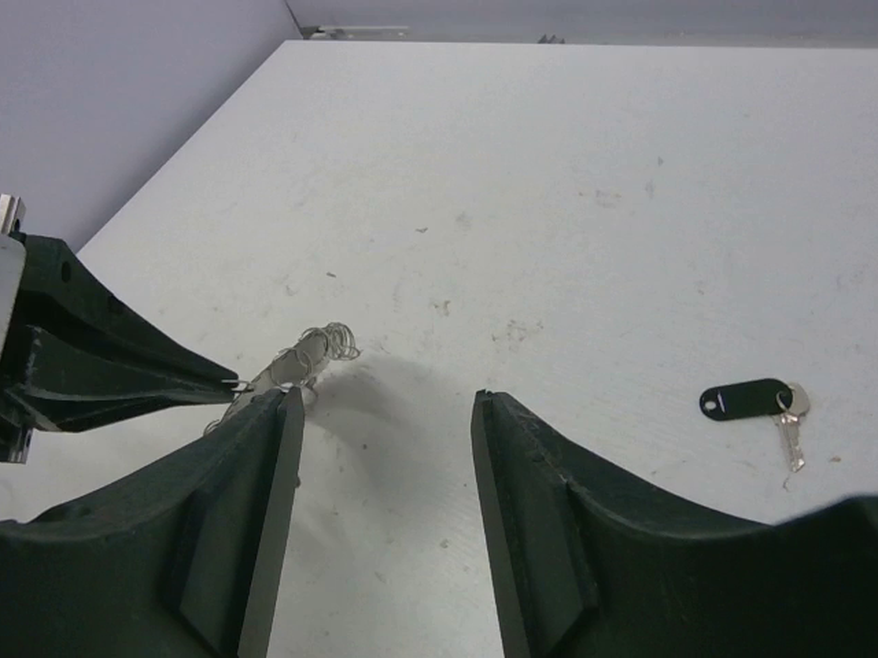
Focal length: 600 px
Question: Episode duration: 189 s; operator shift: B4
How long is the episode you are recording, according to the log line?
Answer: The episode duration is 189 s.

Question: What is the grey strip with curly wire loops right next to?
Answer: The tip of the dark pointed gripper on the left.

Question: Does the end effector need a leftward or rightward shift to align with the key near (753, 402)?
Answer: Right

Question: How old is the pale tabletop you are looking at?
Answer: Can't tell from the photo.

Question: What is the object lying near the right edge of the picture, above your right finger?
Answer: It is a key with a dark tag attached.

